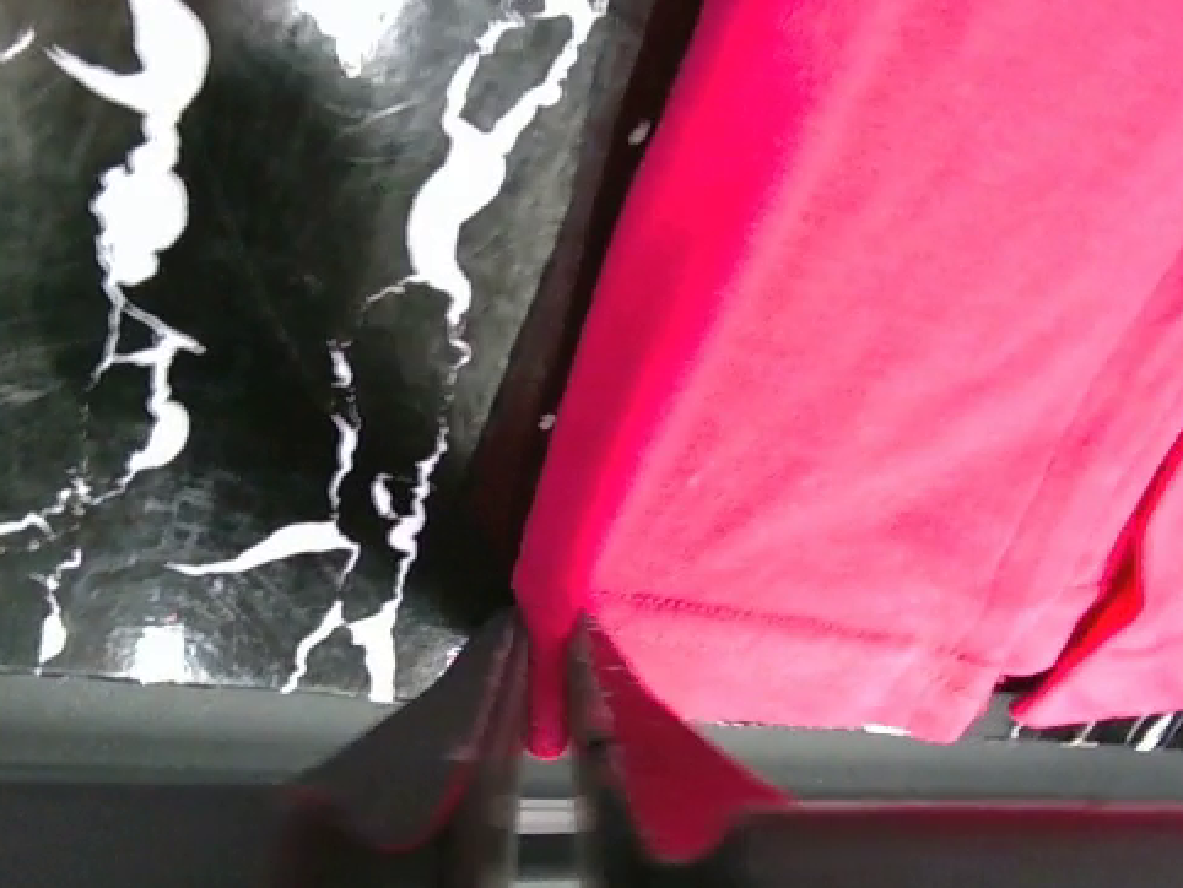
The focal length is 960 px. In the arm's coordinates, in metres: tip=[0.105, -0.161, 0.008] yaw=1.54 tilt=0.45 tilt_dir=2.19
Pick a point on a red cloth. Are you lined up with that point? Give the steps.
Red cloth: at (980, 185)
Where the gripper would land: (538, 643)
Gap right in the image ≈ 0.069 m
Gap up in the image ≈ 0.063 m
Image right, in the arm's axes = (cos(yaw), sin(yaw)) = (cos(1.54), sin(1.54)) = (0.031, 1.000)
Image up, in the arm's axes = (-sin(yaw), cos(yaw)) = (-1.000, 0.031)
Move = gap right × image right + gap up × image up = 0.069 × (0.031, 1.000) + 0.063 × (-1.000, 0.031) = (-0.061, 0.071) m
Goal = tip + move = (0.105, -0.161) + (-0.061, 0.071) = (0.044, -0.090) m
Length of the move = √((-0.061)² + 0.071²) = 0.094 m
Lined up (within 0.02 m)? 0.094 ≥ 0.02, so no
